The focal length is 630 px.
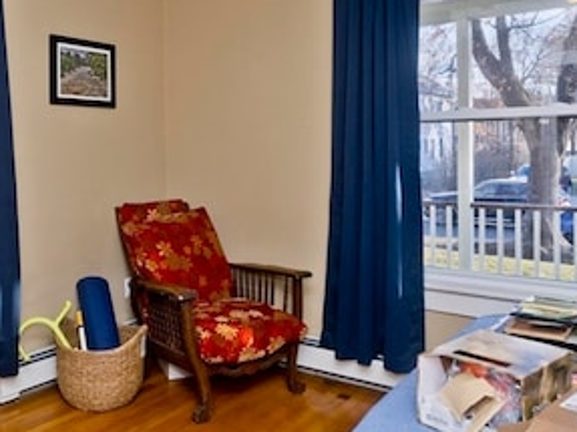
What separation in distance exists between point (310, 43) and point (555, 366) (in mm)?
2188

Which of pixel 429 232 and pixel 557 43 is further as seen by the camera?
pixel 429 232

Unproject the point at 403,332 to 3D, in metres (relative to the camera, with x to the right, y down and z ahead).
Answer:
(0.52, 0.55, 3.26)

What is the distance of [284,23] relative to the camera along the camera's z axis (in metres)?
3.53

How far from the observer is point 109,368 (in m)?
3.01

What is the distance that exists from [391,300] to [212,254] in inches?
41.1

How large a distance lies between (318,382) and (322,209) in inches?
36.5

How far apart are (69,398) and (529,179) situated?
2.49 m

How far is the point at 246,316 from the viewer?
3.19m

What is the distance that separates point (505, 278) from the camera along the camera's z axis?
328 centimetres

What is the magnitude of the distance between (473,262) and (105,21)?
8.07 ft

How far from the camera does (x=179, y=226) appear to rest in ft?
11.9

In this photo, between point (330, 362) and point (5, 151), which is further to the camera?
point (330, 362)

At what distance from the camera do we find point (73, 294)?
3.43 m

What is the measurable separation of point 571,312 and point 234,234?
196 cm

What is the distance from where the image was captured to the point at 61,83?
324cm

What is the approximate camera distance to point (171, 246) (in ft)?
11.5

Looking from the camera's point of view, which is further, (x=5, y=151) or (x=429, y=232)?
(x=429, y=232)

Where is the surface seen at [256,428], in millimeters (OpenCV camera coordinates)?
(-165, 957, 2955)

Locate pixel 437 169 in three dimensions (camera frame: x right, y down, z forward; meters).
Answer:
(0.75, -0.25, 3.49)

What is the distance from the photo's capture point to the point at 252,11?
142 inches
